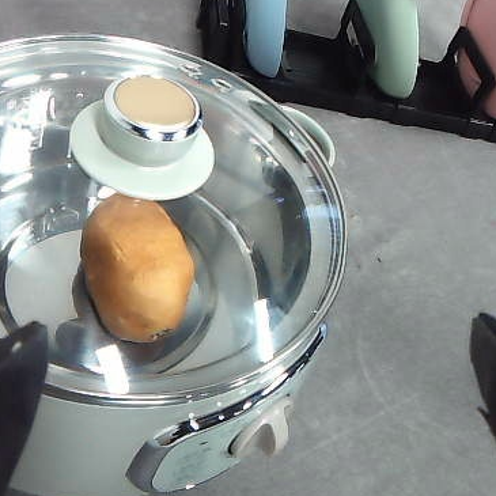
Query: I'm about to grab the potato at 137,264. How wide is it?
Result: approx. 6.2 centimetres
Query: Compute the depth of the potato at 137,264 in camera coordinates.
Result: approx. 33.8 centimetres
